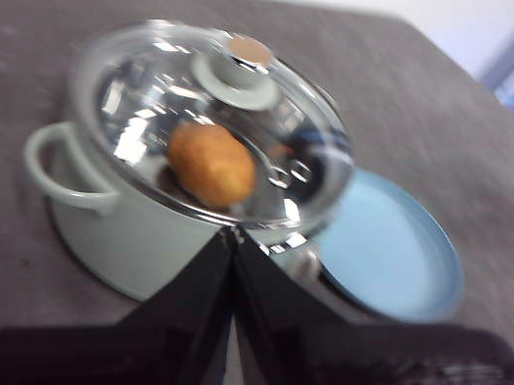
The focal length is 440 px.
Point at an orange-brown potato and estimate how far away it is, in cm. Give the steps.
Location: (211, 165)
Edge pixels: (185, 189), (234, 138)
Span in the image = √((234 − 185)² + (189 − 138)²) = 71 px
Actual span ≈ 6.2 cm
Distance from the camera = focal length × actual span ÷ span in the image = 440 × 6.2 ÷ 71 = 38.4 cm
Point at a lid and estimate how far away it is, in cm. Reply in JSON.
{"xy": [153, 76], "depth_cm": 41.3}
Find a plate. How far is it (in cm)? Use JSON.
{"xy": [386, 253], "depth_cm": 50.2}
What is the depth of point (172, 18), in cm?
73.4
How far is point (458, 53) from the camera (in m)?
1.383
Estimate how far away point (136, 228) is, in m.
0.295
